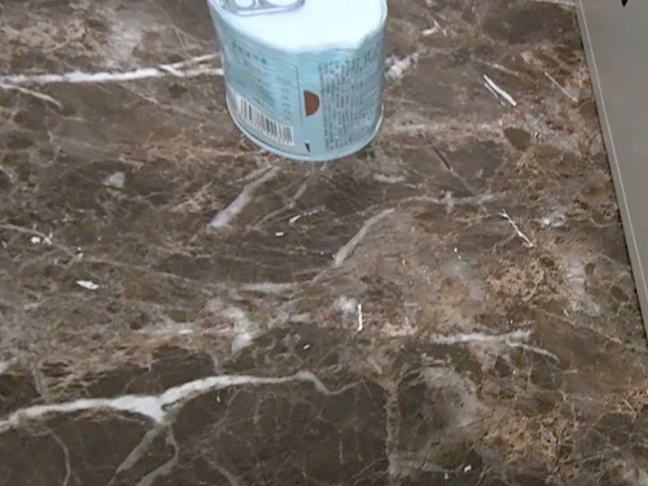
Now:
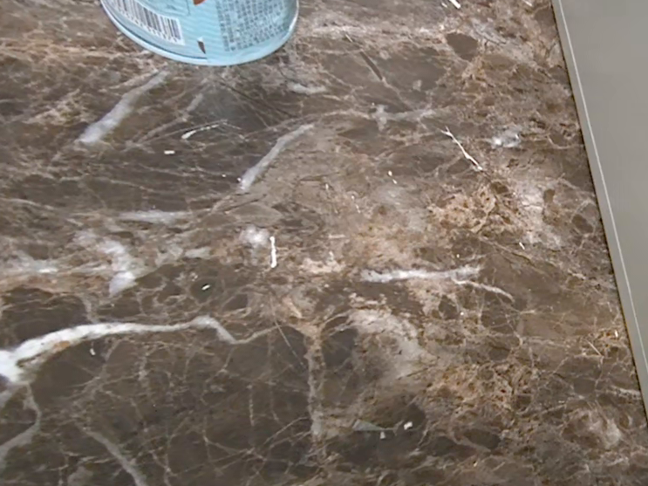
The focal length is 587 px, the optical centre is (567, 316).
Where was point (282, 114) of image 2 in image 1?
[368, 201]
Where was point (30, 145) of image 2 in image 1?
[174, 229]
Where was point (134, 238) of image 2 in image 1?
[252, 305]
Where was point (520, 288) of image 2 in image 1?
[564, 350]
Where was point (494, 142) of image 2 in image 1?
[544, 222]
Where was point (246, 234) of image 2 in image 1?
[339, 302]
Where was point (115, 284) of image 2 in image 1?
[236, 343]
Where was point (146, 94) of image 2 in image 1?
[262, 186]
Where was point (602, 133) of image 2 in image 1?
[637, 211]
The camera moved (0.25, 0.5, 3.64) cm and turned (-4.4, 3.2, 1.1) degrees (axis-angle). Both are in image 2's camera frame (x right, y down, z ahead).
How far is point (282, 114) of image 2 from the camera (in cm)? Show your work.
Same point in image 1: (368, 201)
Lens distortion: small, but non-square pixels can throw off triangulation
Estimated depth ≈ 24.5 cm
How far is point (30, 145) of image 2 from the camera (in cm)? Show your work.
Same point in image 1: (174, 229)
Lens distortion: small, but non-square pixels can throw off triangulation
Estimated depth ≈ 20.6 cm
